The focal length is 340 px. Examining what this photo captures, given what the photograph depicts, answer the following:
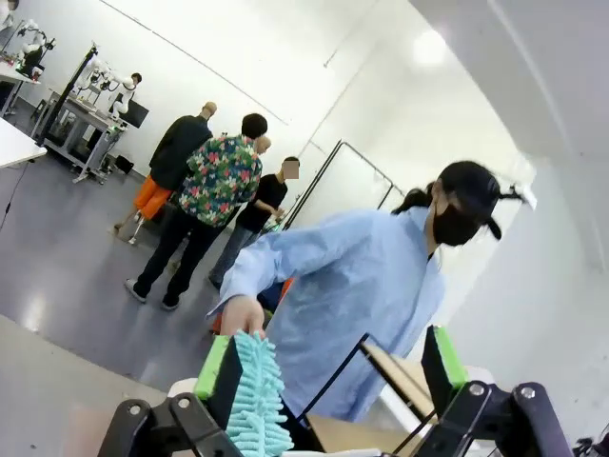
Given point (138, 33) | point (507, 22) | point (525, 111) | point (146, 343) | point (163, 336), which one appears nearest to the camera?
point (507, 22)

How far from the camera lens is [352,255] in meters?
0.826

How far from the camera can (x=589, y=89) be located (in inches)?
53.11

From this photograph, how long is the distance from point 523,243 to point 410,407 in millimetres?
2295

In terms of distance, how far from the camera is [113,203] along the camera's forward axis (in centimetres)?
445.1

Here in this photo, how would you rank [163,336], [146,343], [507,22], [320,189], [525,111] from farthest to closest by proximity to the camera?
[320,189], [163,336], [146,343], [525,111], [507,22]

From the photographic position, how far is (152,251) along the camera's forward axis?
12.840 ft

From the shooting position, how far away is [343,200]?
166.66 inches

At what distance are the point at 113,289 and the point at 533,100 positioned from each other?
3588mm

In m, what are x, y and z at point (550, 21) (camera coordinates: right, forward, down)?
(1.224, 1.173, -1.153)

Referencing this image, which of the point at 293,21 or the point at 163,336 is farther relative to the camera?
the point at 293,21

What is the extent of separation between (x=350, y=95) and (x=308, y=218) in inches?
130.80

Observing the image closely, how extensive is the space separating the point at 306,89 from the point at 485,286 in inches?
203.92

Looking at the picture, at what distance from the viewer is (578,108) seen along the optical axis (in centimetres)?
153.7

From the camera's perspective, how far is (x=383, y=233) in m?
0.841

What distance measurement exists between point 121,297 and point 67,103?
3252mm

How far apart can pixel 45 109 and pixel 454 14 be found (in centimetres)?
585.1

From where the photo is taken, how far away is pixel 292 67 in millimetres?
5813

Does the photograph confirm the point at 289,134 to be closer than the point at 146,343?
No

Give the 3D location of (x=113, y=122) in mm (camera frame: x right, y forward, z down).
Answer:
(-2969, 4337, -1856)

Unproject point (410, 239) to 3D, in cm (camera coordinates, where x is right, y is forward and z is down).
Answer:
(25.7, 86.7, -1.8)

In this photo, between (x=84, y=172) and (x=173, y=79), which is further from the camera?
(x=173, y=79)

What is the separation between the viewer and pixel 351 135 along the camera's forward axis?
644.0 cm
